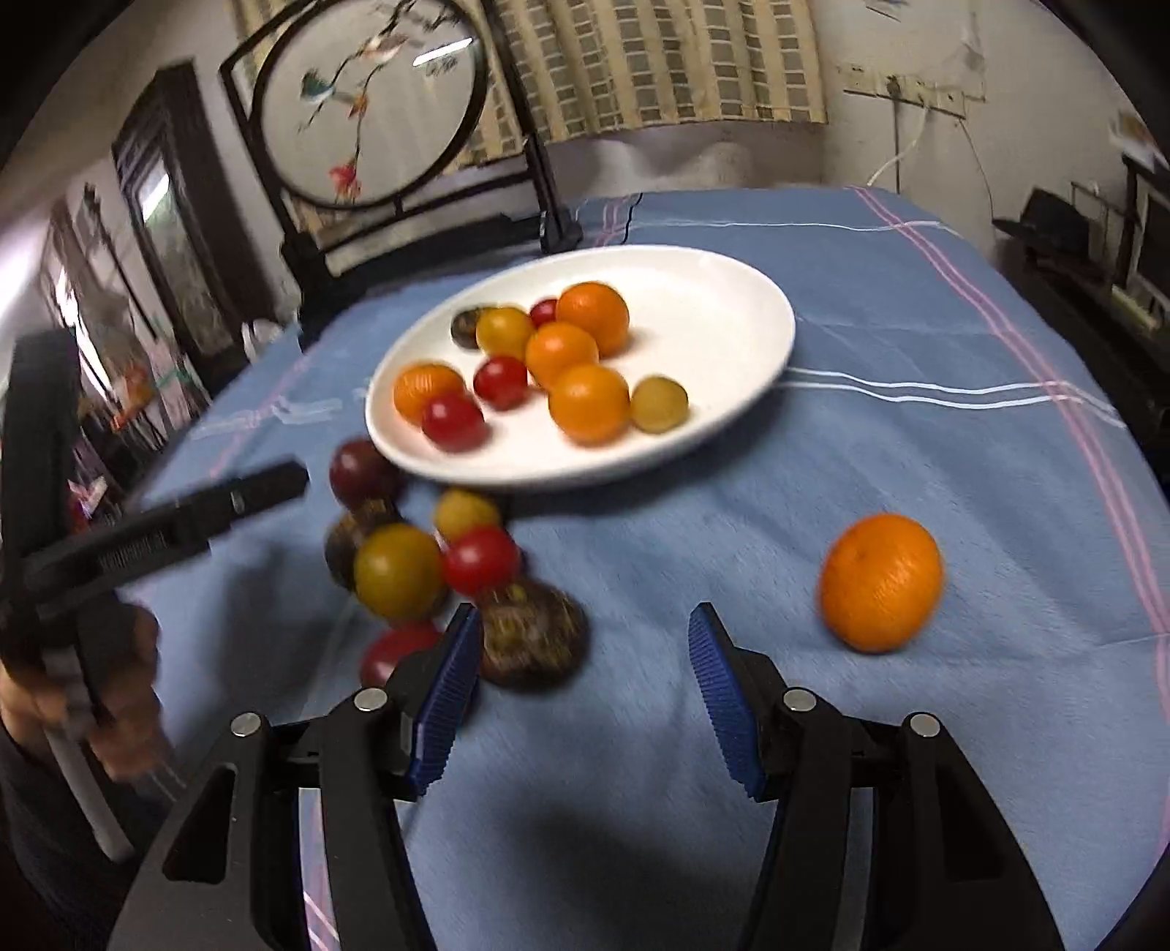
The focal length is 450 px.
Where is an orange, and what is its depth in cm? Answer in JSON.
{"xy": [883, 576], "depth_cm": 10.7}
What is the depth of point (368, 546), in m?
0.166
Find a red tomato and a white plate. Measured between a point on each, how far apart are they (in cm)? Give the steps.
Red tomato: at (485, 556), depth ~ 16.3 cm
White plate: at (713, 325), depth ~ 25.8 cm
Offset across the image ~ 17.3 cm
Depth offset = 25.8 - 16.3 = 9.5 cm
Total distance = sqrt(offset across the image**2 + depth offset**2) = sqrt(17.3**2 + 9.5**2) = 19.7 cm
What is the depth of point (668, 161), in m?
0.841
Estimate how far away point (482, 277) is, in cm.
44.1
